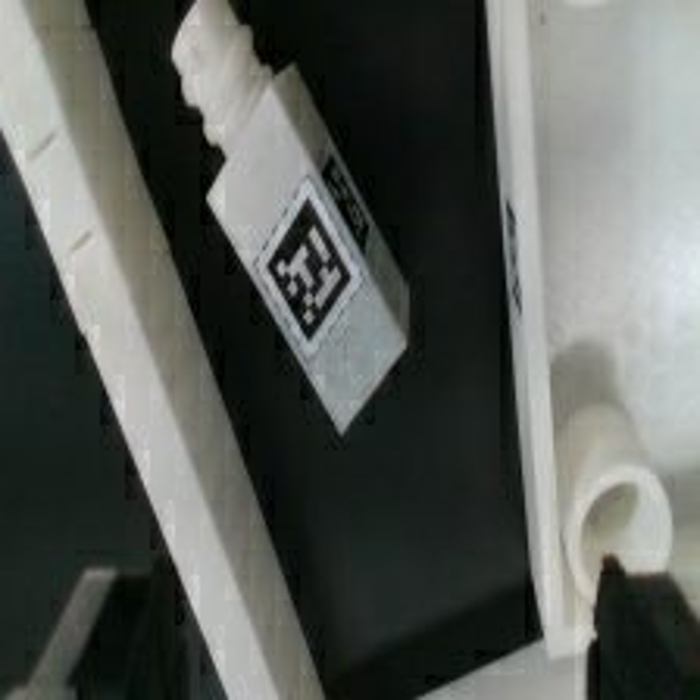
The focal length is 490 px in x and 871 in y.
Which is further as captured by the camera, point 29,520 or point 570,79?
point 29,520

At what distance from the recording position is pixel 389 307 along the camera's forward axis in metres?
0.16

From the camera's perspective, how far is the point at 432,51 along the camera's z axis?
167mm

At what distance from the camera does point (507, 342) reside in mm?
184

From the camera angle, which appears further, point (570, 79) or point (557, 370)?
point (557, 370)

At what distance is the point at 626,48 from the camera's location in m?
0.16

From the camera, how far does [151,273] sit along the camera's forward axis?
0.594 feet

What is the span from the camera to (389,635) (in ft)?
0.72

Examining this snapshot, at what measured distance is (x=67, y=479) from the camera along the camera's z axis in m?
0.22

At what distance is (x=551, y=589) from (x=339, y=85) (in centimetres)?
12.3

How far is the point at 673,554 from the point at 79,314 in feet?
0.71

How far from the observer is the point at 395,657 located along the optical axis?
222mm

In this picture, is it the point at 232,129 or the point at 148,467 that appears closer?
the point at 232,129

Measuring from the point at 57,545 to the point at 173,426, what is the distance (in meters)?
0.10

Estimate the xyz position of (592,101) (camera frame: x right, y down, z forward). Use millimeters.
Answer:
(77, -44, 161)

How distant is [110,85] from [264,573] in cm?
12.1

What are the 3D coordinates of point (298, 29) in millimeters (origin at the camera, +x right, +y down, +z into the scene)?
(-20, -61, 170)

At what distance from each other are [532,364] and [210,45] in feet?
0.37

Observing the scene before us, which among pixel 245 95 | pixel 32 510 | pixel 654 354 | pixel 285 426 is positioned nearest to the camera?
pixel 245 95

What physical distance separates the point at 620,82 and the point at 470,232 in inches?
2.10

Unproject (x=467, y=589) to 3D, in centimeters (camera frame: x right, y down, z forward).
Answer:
(4.7, 5.8, 20.9)

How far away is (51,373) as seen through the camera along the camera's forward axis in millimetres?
210

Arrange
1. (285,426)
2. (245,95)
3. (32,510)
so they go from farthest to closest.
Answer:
1. (32,510)
2. (285,426)
3. (245,95)
